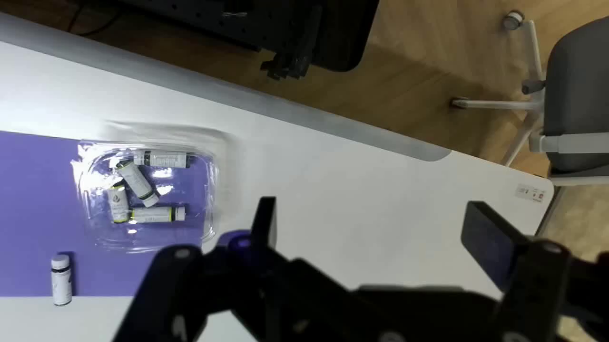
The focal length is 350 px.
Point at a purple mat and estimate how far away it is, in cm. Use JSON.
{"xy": [38, 213], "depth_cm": 51.5}
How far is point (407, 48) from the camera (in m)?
1.499
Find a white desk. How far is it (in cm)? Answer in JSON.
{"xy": [333, 189], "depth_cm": 65.2}
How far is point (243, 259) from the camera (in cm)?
10.7
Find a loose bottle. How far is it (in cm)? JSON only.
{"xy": [62, 282], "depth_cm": 53.8}
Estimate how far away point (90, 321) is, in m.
0.587
